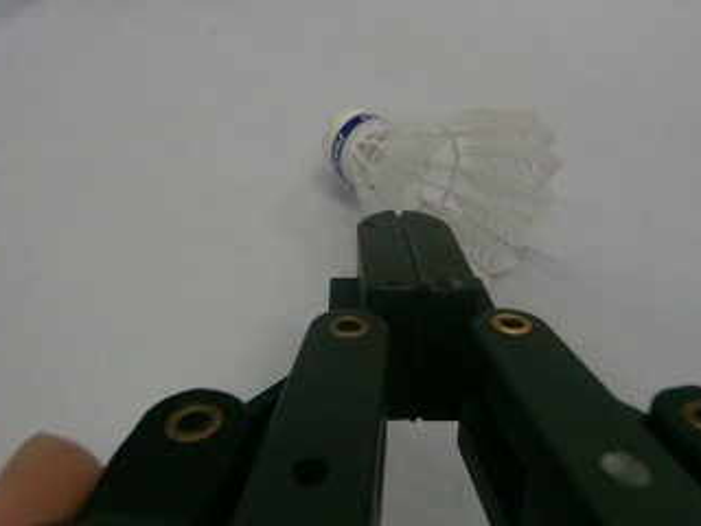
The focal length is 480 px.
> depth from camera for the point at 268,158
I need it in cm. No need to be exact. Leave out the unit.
20
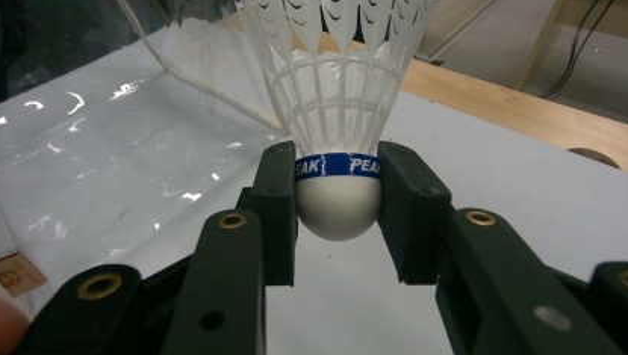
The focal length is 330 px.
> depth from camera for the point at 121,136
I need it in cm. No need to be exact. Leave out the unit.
33
